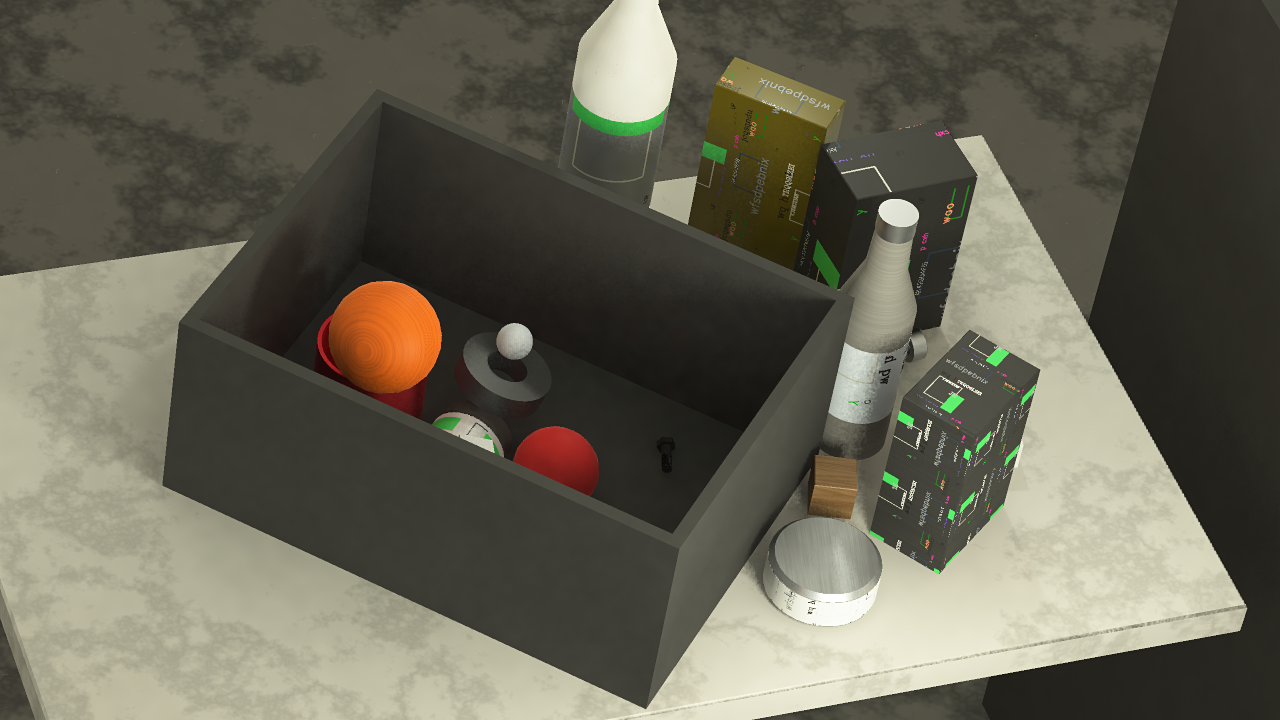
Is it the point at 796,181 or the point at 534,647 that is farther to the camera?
the point at 796,181

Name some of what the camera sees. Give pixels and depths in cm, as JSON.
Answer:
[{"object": "bolt", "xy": [665, 452], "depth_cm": 381.9}]

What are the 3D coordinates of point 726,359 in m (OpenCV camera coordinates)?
(0.065, 0.000, 3.820)

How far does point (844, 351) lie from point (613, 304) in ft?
0.602

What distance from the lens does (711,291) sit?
3784 millimetres

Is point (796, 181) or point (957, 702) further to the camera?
point (957, 702)

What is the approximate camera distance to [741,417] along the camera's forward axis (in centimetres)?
385.1

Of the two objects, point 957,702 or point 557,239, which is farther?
point 957,702

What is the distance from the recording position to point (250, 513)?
371.6cm

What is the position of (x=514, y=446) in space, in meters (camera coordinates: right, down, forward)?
(-0.094, 0.065, 3.815)

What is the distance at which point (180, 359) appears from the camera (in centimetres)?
364.7

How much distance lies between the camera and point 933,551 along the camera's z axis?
3.774 m

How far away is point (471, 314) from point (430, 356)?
237 mm

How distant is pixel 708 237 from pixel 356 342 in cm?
28.5

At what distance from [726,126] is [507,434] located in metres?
0.315

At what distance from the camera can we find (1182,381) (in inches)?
166.19

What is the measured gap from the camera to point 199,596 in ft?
12.039

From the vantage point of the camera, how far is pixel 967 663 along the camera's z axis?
3737 mm
